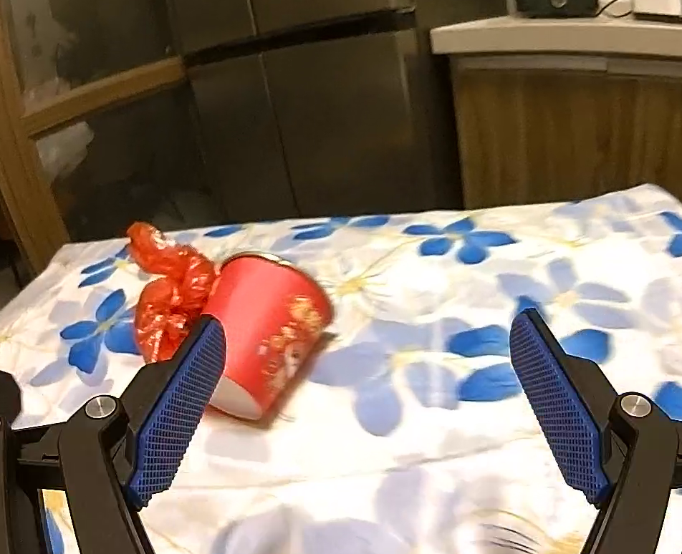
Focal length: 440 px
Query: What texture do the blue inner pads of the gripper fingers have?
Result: A fine grid of small bumps
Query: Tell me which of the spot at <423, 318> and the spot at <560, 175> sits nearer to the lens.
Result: the spot at <423, 318>
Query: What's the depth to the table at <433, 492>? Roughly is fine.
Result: 181 mm
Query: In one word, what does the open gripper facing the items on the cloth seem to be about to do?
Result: Grasping
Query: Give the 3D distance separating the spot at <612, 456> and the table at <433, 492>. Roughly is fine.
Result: 133 mm
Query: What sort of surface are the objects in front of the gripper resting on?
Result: They are resting on a table covered with a floral cloth.
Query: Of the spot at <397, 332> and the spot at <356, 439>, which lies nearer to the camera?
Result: the spot at <356, 439>
